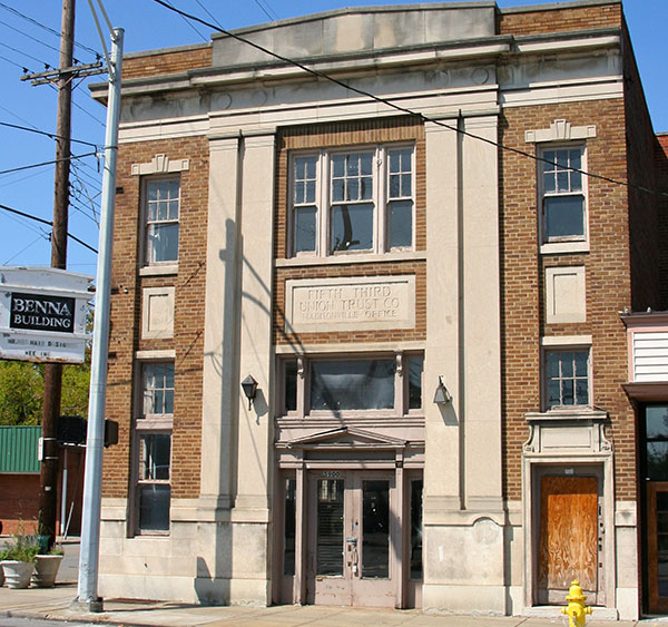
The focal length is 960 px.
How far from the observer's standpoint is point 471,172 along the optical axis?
15.8 m

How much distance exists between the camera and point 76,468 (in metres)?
38.5

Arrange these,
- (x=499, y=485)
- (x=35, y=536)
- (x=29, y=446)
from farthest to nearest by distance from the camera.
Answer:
(x=29, y=446) → (x=35, y=536) → (x=499, y=485)

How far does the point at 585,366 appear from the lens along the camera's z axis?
1498 centimetres

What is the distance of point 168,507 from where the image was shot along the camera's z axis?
659 inches

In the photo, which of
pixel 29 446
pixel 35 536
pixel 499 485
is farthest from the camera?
pixel 29 446

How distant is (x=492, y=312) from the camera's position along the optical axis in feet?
50.2

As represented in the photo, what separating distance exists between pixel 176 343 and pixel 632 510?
26.6 ft

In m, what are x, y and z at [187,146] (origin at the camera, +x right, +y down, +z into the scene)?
(-2.67, -3.05, 17.48)

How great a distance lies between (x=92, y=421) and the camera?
48.8 ft

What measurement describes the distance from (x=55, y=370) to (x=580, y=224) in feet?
34.6

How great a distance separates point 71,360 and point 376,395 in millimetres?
5637

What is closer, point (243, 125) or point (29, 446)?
point (243, 125)

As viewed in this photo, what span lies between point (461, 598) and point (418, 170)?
22.7ft

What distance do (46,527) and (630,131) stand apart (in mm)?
13113

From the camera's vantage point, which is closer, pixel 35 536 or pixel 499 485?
pixel 499 485

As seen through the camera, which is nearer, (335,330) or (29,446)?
(335,330)

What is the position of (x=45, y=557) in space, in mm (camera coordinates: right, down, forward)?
(-5316, 4486, 17625)

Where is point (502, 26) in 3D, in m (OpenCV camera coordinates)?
(2.82, -4.81, 16.03)

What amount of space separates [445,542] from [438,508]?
536mm

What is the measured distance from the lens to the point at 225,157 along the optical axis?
56.1ft

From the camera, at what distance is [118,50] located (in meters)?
15.8

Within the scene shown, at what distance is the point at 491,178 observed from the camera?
15609 mm
